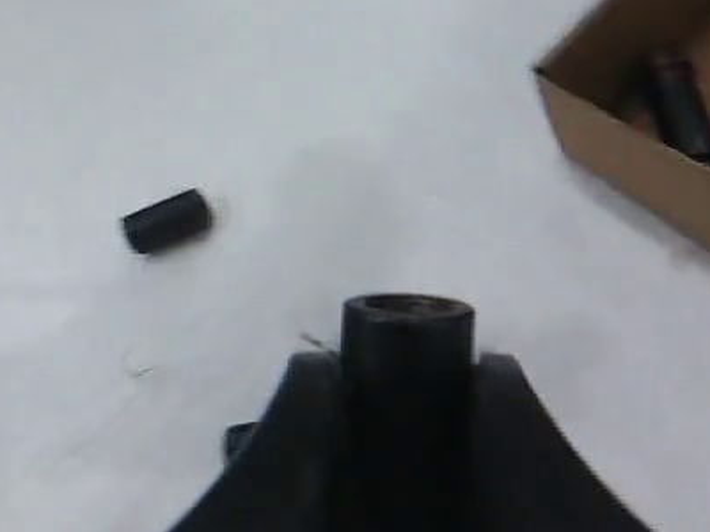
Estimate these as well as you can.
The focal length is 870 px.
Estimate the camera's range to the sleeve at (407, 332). 10.8 centimeters
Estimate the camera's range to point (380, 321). 10.8 centimeters
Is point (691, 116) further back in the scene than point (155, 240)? Nope
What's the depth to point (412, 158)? 32.3 centimeters
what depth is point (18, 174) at 38.5 centimeters
